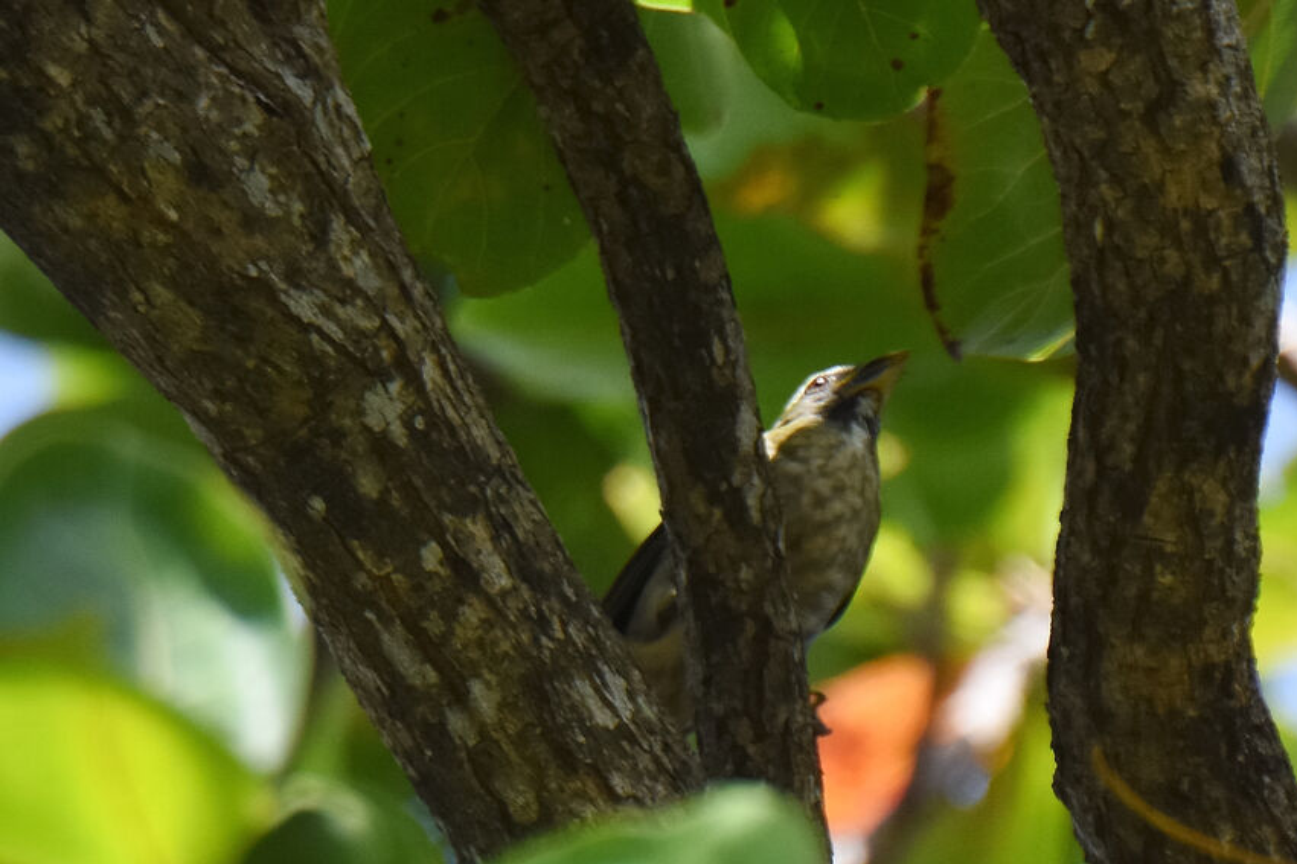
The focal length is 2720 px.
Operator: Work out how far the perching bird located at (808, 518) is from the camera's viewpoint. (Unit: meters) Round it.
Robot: 1.11 m
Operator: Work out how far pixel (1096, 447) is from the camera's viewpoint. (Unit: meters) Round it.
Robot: 0.74 m
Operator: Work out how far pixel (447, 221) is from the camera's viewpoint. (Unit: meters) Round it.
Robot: 0.79 m
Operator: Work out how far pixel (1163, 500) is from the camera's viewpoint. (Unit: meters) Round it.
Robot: 0.74 m
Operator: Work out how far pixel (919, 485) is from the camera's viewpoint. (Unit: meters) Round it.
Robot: 1.10 m
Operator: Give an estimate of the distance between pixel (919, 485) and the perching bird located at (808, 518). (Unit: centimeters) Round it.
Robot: 5 cm
